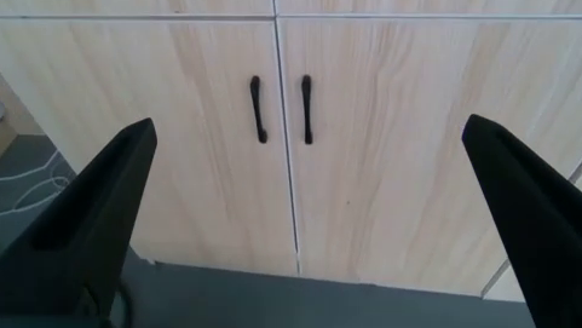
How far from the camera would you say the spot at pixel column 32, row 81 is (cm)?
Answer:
60.2 centimetres
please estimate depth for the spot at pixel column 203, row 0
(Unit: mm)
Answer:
455 millimetres
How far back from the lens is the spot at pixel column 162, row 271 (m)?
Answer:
1.169 metres
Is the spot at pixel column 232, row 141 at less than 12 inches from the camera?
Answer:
no
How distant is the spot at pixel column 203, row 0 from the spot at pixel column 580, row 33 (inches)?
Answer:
17.1 inches
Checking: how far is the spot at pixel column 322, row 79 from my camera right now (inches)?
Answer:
20.9 inches
